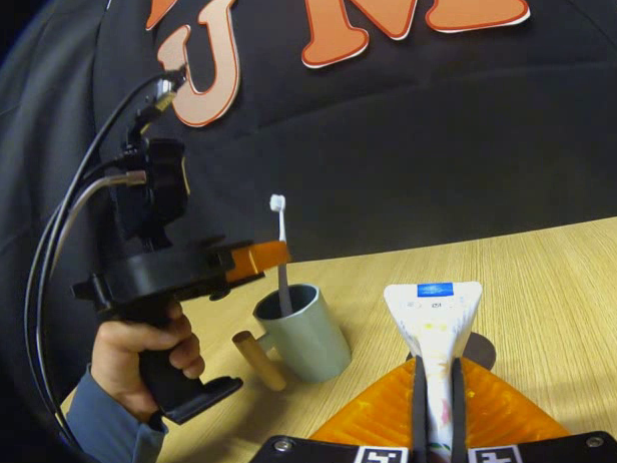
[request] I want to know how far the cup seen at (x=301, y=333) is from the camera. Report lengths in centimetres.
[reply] approximately 28.0 cm
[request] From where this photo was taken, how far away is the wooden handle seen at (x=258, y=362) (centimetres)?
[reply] approximately 27.0 cm
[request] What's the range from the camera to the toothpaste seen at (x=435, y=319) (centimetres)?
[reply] approximately 13.6 cm
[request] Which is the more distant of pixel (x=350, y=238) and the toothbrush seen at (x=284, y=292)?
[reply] pixel (x=350, y=238)
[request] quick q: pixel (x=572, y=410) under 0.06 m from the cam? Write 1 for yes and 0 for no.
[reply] 0
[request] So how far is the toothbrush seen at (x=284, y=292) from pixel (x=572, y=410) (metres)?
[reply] approximately 0.273 m
